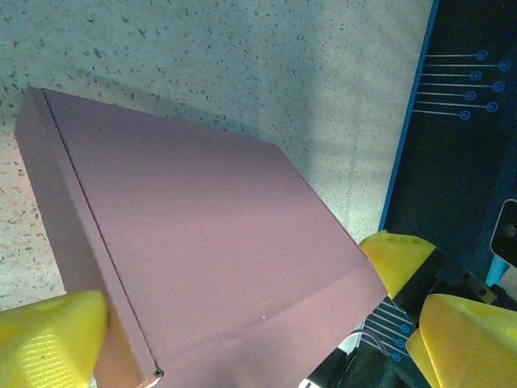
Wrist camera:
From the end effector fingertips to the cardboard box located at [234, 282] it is 0.031 metres.
